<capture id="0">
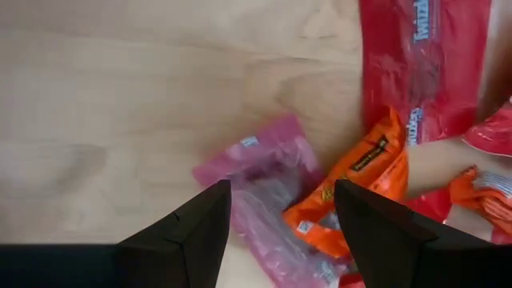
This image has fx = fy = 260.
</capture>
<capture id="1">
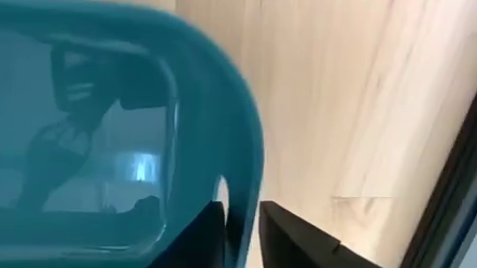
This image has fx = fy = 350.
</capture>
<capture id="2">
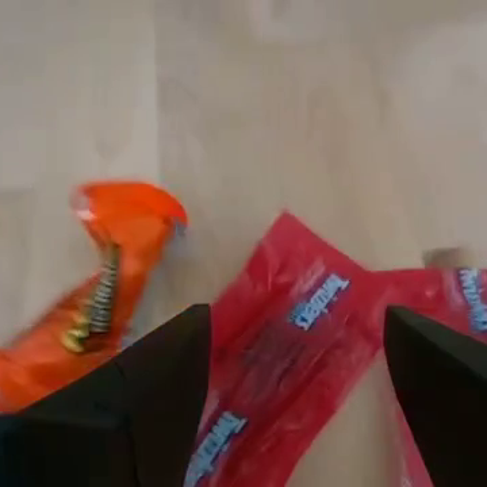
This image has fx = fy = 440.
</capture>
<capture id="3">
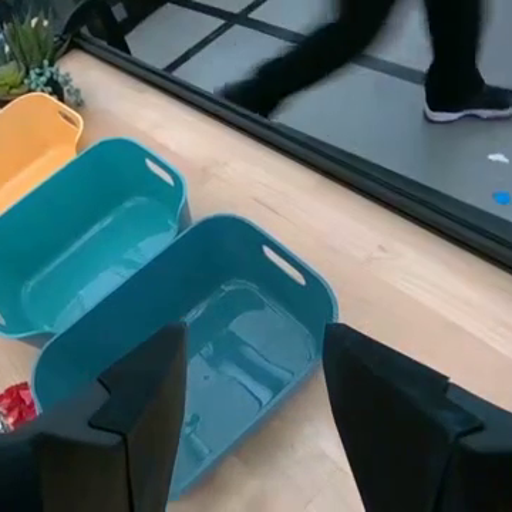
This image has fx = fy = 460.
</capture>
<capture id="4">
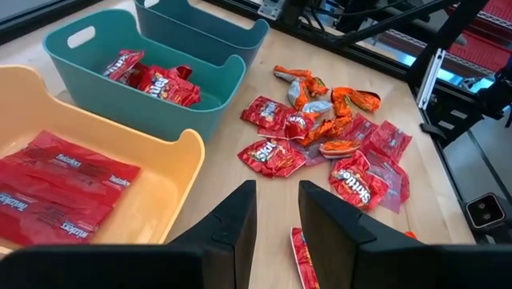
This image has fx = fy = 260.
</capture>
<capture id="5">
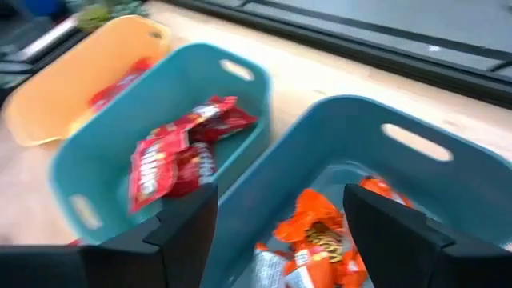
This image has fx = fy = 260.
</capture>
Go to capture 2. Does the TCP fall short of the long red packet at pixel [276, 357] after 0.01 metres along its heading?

Yes.

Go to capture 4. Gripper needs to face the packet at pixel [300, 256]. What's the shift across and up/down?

0.033 metres to the right and 0.140 metres down in the end effector's frame.

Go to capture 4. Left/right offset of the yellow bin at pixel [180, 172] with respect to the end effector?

0.091 metres to the left or so.

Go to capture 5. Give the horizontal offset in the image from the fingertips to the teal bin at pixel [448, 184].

For the teal bin at pixel [448, 184]: 0.121 metres to the right.

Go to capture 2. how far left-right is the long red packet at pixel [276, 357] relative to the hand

Something like 0.007 metres to the left.

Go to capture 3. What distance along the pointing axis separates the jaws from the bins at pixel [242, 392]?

About 0.207 metres.

